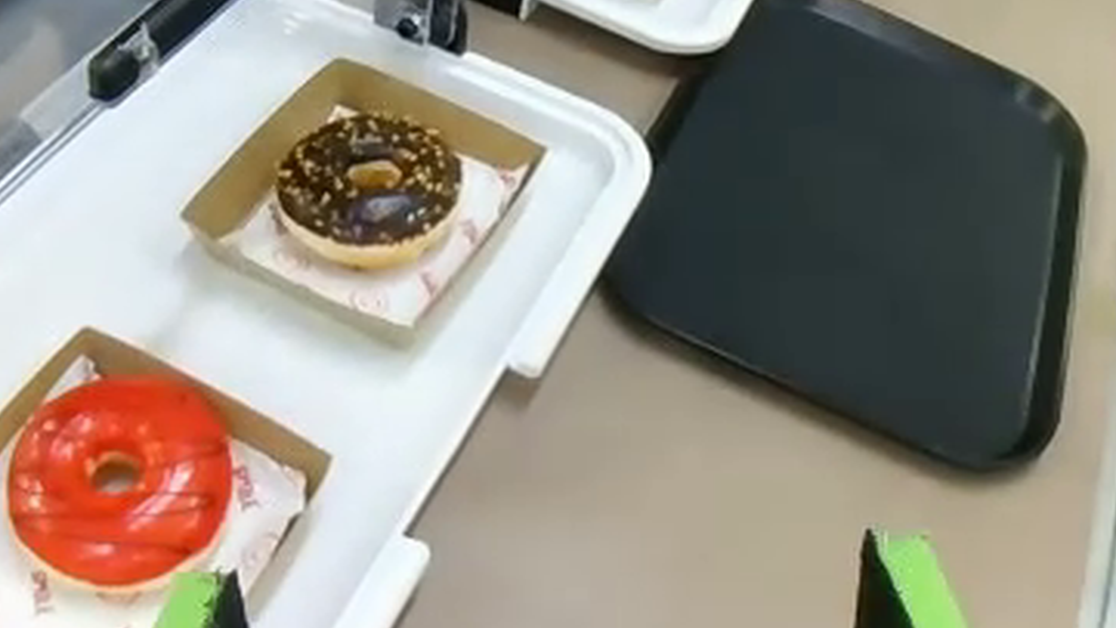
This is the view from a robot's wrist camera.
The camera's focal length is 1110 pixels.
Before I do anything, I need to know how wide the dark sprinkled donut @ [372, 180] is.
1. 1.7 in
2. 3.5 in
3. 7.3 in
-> 2
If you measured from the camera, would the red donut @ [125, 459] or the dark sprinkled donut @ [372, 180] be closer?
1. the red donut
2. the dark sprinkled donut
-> 1
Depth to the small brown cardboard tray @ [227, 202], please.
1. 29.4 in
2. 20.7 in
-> 2
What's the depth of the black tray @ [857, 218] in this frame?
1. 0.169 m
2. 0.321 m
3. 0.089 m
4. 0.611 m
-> 4
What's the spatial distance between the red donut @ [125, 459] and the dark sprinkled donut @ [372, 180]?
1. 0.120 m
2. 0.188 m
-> 2
